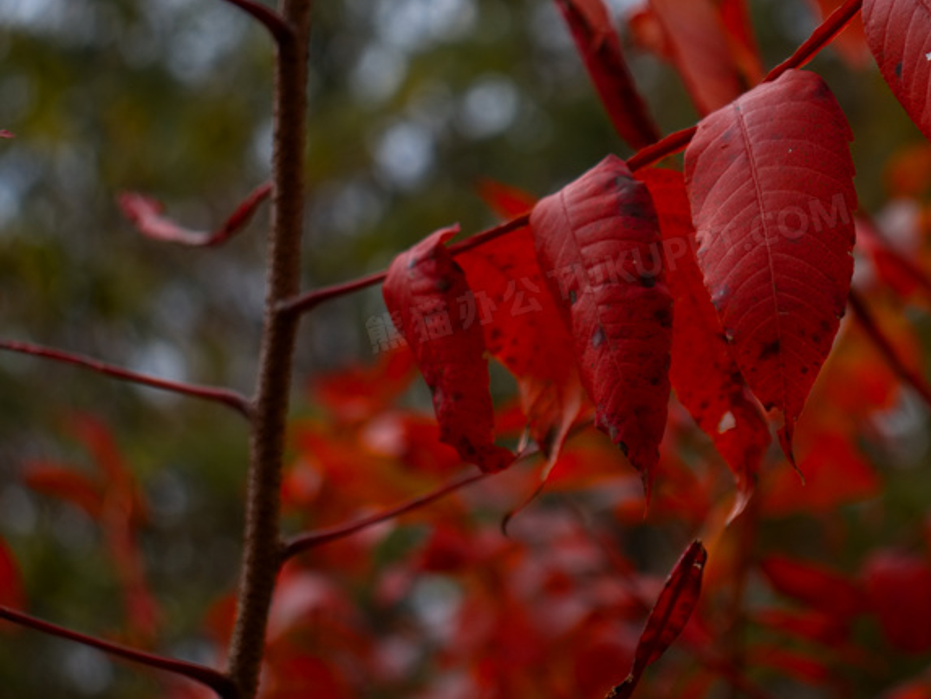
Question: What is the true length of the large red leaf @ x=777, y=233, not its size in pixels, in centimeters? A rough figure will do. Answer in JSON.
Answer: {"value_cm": 7}

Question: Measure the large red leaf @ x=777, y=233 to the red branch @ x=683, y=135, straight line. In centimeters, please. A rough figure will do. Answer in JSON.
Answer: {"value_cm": 4}

